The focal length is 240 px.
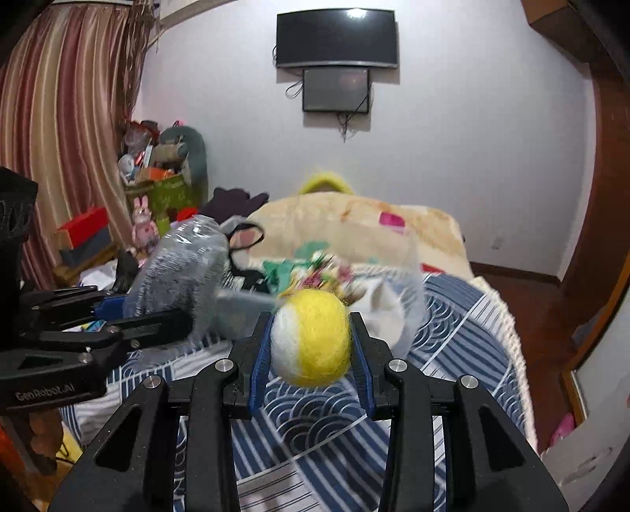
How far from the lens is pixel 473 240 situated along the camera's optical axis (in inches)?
56.05

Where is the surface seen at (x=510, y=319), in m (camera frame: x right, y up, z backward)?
(0.250, -0.071, -0.217)

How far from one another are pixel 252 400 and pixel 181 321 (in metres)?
0.074

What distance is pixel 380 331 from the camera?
6.68 inches

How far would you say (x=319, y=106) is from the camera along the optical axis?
120.9cm

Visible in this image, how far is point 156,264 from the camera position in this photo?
0.356 feet

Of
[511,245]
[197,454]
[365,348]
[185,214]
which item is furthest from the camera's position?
[511,245]

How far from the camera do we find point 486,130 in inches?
40.88

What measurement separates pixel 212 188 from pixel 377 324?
185.0cm

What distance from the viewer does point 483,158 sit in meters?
1.137

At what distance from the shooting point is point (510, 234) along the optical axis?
1.301 metres

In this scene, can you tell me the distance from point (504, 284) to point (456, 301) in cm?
171.9

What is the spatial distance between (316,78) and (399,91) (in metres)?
0.492

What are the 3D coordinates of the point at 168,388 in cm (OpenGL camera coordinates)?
(-4.7, -4.3, -6.4)

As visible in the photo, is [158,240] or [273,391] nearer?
[273,391]

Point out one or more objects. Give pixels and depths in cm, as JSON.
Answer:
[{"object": "yellow-and-white felt ball", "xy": [311, 337], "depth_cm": 9.4}]

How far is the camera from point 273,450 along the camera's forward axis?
5.58 inches

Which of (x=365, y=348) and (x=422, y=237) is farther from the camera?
(x=422, y=237)
